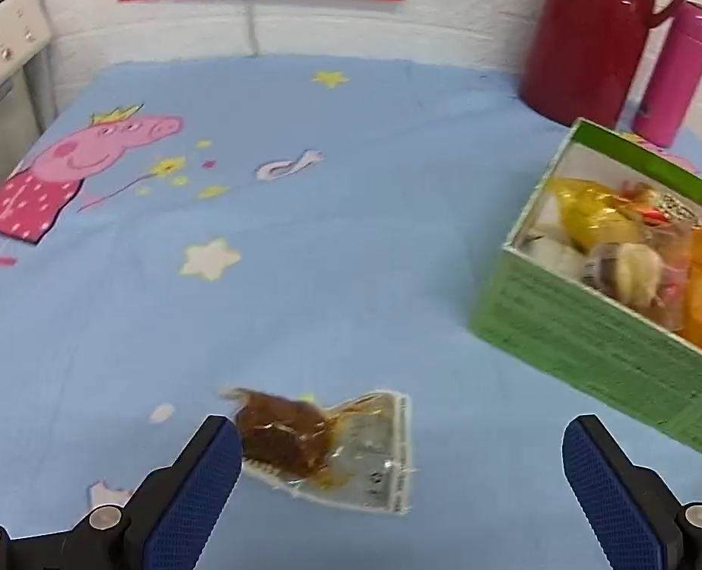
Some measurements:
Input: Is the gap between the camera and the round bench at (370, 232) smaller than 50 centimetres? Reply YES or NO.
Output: YES.
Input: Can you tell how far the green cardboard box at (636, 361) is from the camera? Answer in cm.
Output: Close to 20.5 centimetres.
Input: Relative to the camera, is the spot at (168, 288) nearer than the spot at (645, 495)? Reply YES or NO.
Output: NO.
